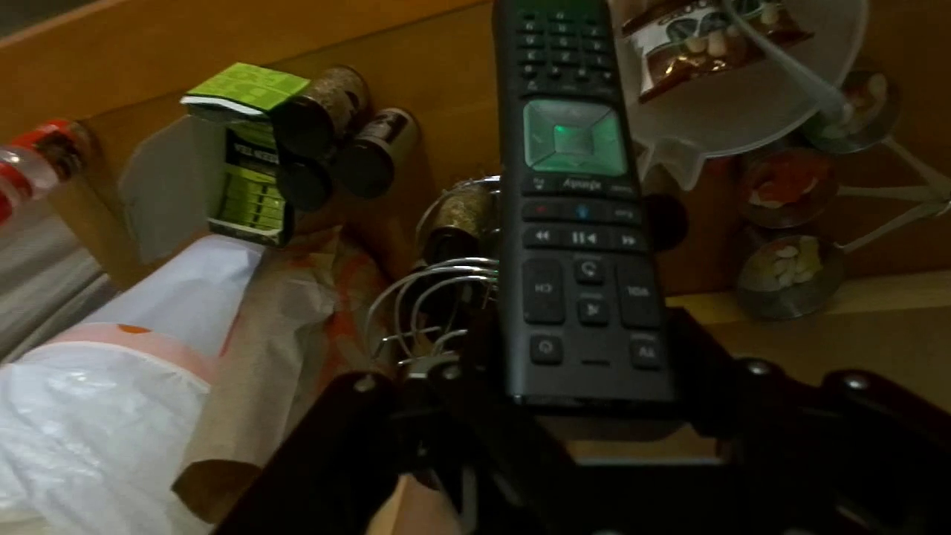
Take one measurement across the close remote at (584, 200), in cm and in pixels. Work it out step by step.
Physical size ~ 4.2 cm
Opposite edges: (501, 208), (639, 196)
Size in the image = sqrt((639 - 501)**2 + (208 - 196)**2) = 139 px
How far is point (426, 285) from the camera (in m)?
0.434
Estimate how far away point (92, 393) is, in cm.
40.6
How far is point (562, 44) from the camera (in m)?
0.202
